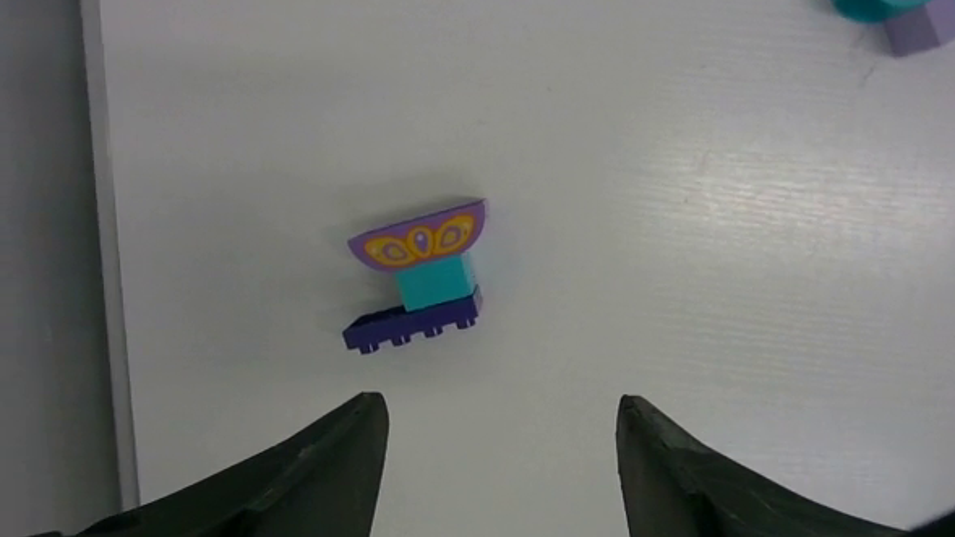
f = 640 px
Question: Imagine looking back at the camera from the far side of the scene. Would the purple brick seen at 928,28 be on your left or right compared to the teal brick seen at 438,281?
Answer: Left

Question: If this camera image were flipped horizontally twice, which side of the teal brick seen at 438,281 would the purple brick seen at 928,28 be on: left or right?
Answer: Right

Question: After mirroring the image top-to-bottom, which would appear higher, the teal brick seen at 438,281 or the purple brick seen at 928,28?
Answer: The teal brick

